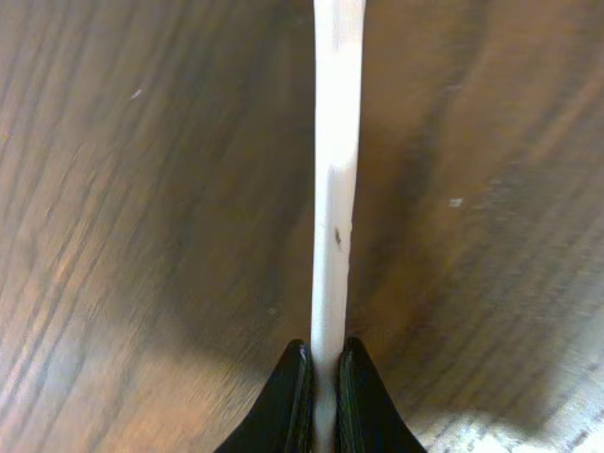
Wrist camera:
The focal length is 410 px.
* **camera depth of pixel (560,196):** 8.0 centimetres.
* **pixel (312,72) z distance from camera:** 9.4 centimetres.
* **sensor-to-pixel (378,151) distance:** 9.1 centimetres.
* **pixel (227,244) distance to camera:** 10.7 centimetres.
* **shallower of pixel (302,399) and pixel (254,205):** Pixel (302,399).
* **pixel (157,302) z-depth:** 11.8 centimetres.
